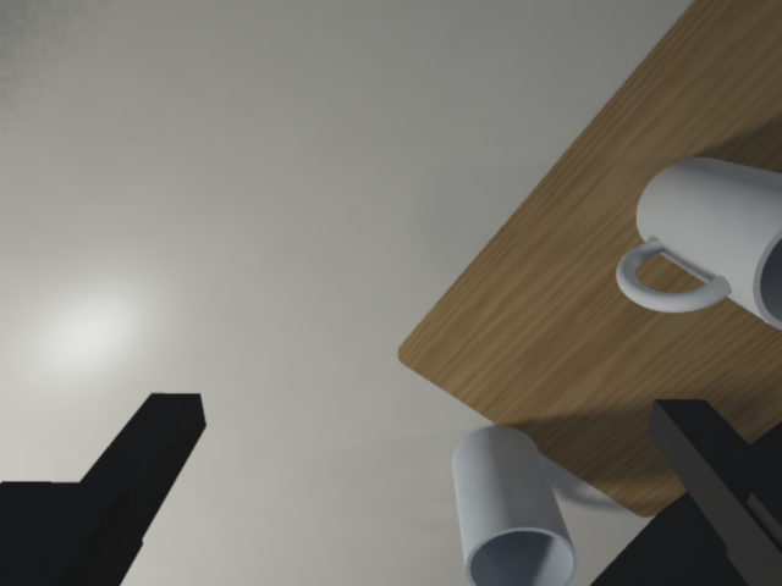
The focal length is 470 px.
**Question:** Estimate the straight-line distance from the gripper tips to the mug at (x=505, y=503).
**Answer:** 24 cm

**Question:** Up or down, going by the wrist camera, to point the end effector at the point at (x=148, y=21)?
**Answer:** up

**Question:** does the tool need to go right to center on the mug at (x=711, y=237)
**Answer:** yes

**Question:** Is the point at (x=628, y=391) on the gripper's right or left side?
**Answer:** right

**Question:** Would you need to slide right to line up with the point at (x=148, y=21)?
**Answer:** no

**Question:** how much further does the gripper need to advance to be level with the mug at (x=711, y=237)
**Answer:** 14 cm

